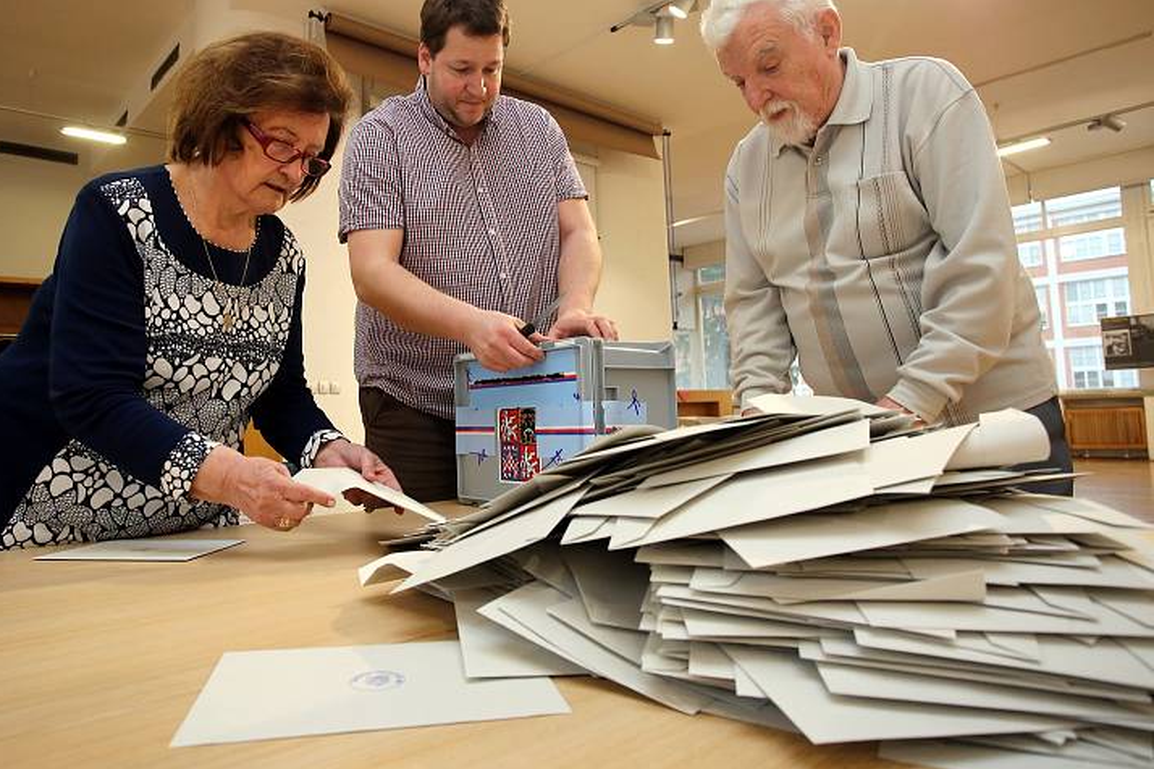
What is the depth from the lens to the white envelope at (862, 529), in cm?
33.0
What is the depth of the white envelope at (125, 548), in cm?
85.9
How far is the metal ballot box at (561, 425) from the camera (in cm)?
102.4
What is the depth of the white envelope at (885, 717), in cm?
28.3
